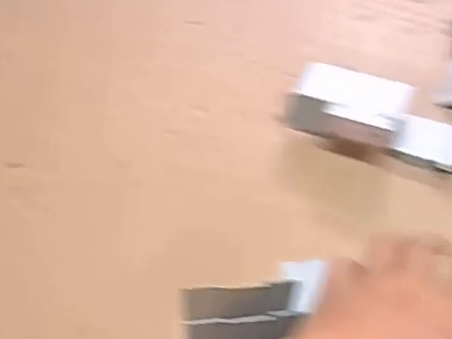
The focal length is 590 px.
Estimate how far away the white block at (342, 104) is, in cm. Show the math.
Endpoints: (291, 90), (401, 118)
Actual size ≈ 12.1 cm
Apparent size = √((401 − 291)² + (118 − 90)²) = 114 px
Distance from the camera = focal length × actual size ÷ apparent size = 590 × 12.1 ÷ 114 = 62.6 cm
